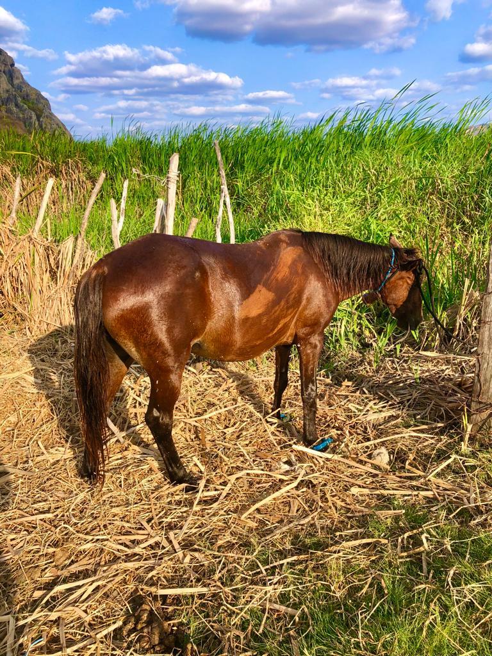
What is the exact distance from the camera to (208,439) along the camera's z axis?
12.8ft

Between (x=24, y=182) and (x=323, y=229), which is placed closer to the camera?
(x=323, y=229)

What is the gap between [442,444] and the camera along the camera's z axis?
150 inches

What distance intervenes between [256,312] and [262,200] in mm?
4810

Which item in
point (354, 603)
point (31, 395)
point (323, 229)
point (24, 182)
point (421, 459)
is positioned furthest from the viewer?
point (24, 182)

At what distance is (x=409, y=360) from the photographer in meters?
4.90

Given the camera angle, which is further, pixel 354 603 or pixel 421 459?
pixel 421 459

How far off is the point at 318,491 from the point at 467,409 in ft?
4.87

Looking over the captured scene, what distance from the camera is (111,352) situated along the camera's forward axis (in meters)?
3.12

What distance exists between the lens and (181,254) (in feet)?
9.72

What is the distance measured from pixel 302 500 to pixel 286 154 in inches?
254

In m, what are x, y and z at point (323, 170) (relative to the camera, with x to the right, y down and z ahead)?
(1.15, -2.31, 7.05)

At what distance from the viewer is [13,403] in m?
4.25

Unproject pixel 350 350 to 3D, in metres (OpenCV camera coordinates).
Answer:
(1.15, 0.24, 5.24)

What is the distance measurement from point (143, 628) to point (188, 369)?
2.76 m

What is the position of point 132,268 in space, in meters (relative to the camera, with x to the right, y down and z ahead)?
(-0.67, -0.35, 2.83)

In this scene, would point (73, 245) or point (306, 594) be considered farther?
point (73, 245)

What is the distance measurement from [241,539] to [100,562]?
0.79 m

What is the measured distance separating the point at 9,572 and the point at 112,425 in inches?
53.0

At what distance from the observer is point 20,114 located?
3734cm

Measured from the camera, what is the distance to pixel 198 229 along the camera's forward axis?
6.48 meters

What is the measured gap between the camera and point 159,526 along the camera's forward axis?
296cm

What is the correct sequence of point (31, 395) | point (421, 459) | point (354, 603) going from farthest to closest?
point (31, 395)
point (421, 459)
point (354, 603)
